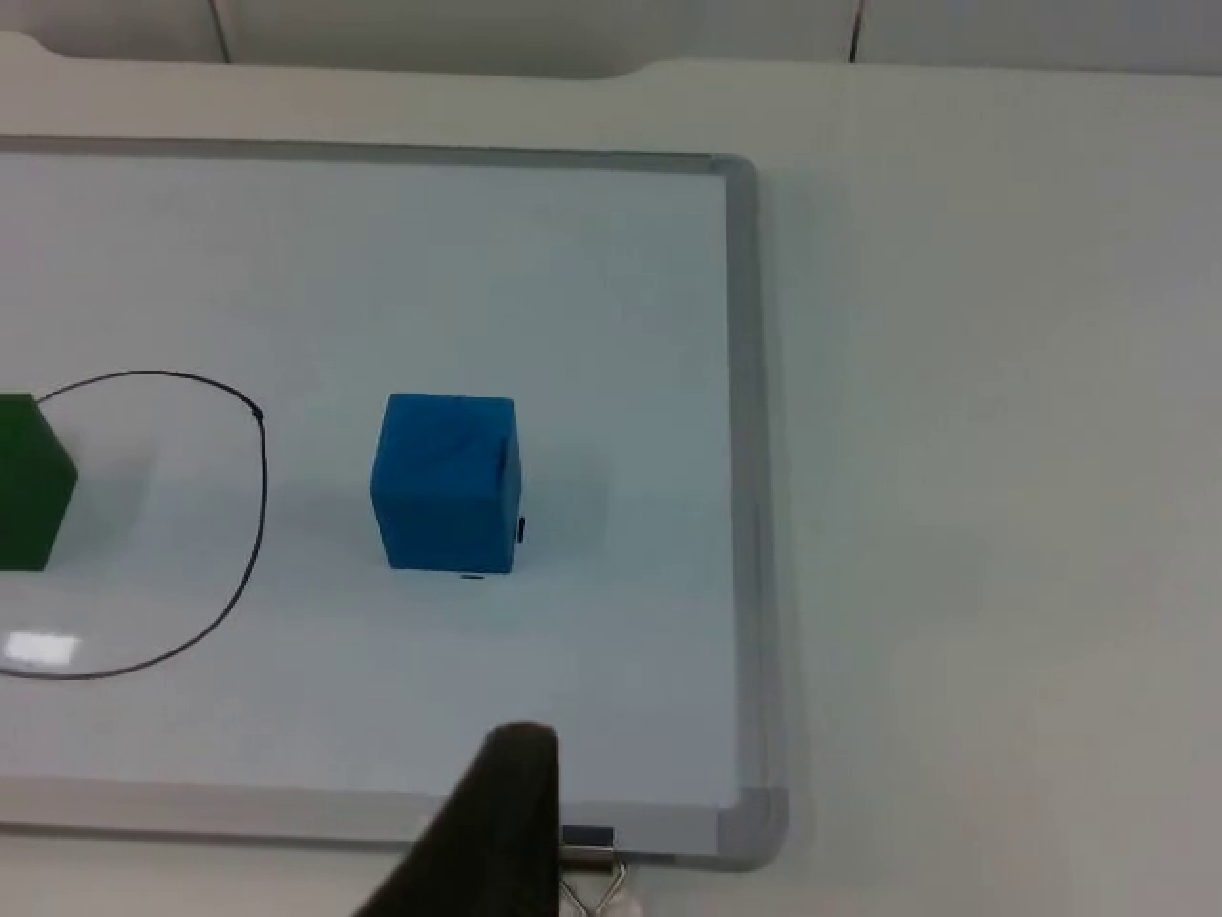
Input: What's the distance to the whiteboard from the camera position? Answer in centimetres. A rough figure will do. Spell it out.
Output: Forty-three centimetres.
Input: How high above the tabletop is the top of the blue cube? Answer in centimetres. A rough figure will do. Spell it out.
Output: Five centimetres.
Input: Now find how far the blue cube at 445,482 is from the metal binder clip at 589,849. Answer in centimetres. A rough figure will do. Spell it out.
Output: Fourteen centimetres.
